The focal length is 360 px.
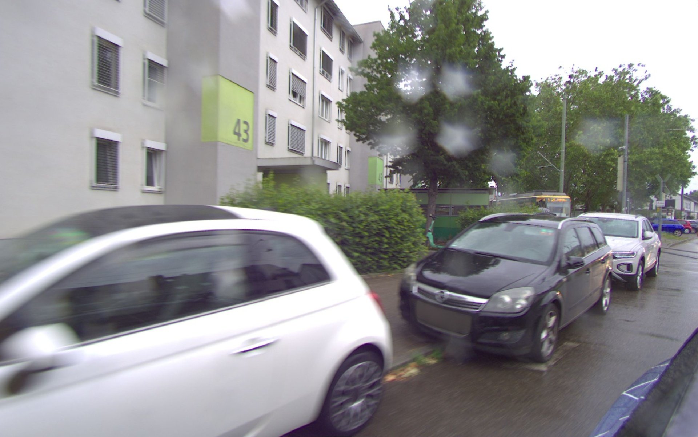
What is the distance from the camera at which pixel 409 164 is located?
1316cm

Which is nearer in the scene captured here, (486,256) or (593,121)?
(486,256)

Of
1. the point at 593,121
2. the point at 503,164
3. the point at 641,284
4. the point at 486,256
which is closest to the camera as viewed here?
the point at 486,256

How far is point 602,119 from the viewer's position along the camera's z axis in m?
36.5

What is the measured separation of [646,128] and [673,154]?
314 cm

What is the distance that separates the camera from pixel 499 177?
1857cm

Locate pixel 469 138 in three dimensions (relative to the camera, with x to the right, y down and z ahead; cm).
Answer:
(449, -260, 1293)

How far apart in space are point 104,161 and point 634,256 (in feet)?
44.8

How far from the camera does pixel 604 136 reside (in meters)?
33.7

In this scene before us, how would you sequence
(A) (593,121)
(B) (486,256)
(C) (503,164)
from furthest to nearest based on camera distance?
(A) (593,121), (C) (503,164), (B) (486,256)

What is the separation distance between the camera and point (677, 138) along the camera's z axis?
109 feet

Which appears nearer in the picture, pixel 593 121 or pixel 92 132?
pixel 92 132

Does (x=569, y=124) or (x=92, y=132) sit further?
(x=569, y=124)

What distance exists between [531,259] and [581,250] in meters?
1.27

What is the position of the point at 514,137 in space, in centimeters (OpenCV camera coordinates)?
(561, -243, 1190)

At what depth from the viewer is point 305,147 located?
69.4ft

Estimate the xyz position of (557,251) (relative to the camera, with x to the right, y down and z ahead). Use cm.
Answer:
(256, 43, 433)

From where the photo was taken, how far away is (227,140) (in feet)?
38.3

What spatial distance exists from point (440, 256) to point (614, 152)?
3698 cm

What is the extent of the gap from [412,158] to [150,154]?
9.25m

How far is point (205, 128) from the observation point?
11461 mm

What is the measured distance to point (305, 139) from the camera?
831 inches

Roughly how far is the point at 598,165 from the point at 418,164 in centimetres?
2782
